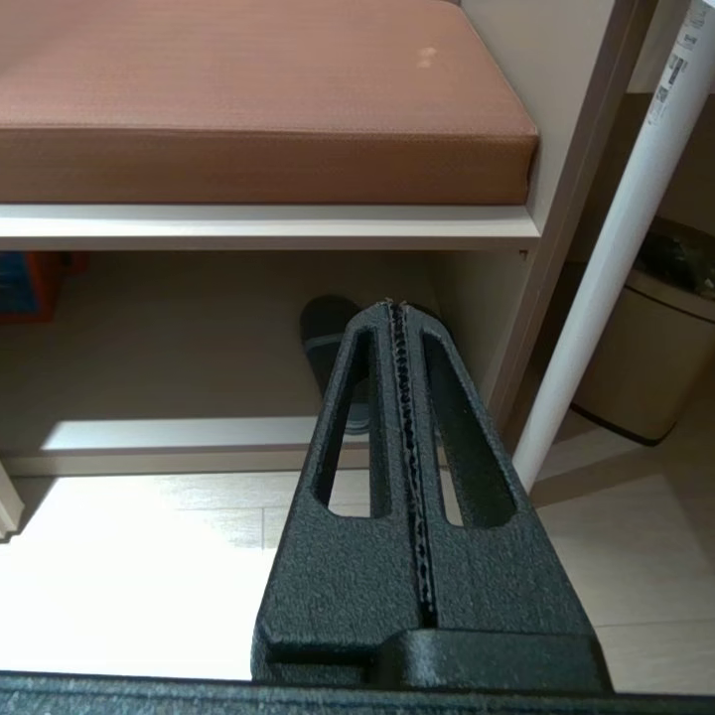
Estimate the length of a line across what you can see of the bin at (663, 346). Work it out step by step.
Physical span ≈ 32.9 cm
Edge pixels: (623, 435), (714, 236)
Apparent span = √((714 - 623)² + (435 - 236)²) = 219 px
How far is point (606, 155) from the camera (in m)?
0.669
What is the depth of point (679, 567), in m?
0.871
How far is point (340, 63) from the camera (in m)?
0.736
